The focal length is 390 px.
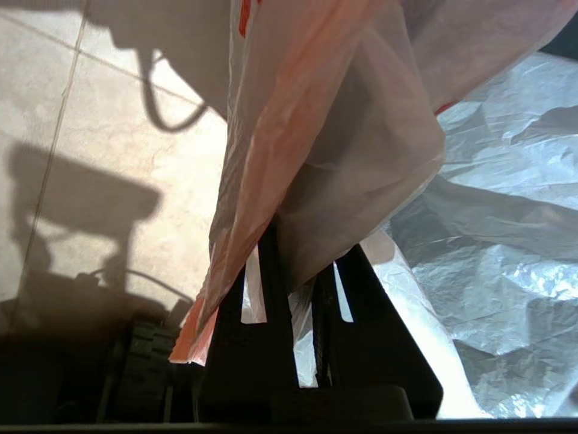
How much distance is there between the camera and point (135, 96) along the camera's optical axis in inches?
13.65

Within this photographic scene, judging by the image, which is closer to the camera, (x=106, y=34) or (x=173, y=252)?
(x=106, y=34)

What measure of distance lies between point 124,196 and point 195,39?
0.18 metres

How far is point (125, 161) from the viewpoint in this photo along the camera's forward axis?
382mm

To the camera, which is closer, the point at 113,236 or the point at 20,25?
the point at 20,25

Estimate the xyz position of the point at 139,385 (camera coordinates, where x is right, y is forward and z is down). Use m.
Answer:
(-0.170, 0.425, 0.191)

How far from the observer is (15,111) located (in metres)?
0.34

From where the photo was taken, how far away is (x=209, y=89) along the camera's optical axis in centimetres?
35.7

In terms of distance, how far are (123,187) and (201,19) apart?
185 mm

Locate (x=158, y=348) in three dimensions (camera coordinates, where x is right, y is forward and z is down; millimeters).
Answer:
(-160, 461, 160)

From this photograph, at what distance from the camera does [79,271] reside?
45.2cm

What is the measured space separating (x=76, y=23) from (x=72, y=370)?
1.288 feet

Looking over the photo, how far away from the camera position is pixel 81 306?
0.49 meters

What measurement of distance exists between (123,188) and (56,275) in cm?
15.8

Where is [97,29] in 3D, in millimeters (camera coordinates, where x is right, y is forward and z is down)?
(-159, 310, -155)

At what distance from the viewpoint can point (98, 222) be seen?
418 mm

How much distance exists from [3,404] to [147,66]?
375 mm

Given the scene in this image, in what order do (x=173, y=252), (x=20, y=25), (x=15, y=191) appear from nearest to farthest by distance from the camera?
(x=20, y=25), (x=15, y=191), (x=173, y=252)

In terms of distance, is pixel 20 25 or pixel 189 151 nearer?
pixel 20 25

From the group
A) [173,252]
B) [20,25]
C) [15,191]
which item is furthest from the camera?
[173,252]

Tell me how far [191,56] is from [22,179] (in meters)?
0.21

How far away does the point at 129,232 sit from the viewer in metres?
0.43

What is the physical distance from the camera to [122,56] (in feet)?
1.07
